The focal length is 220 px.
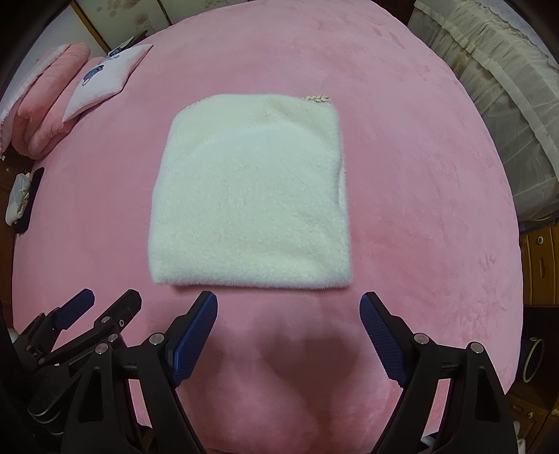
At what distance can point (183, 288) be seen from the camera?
0.304 meters

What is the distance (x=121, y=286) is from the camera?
31.1cm

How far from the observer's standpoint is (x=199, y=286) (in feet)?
0.987

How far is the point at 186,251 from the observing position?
0.264m

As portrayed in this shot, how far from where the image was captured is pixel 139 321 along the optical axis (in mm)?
296

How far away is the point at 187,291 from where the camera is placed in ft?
0.992
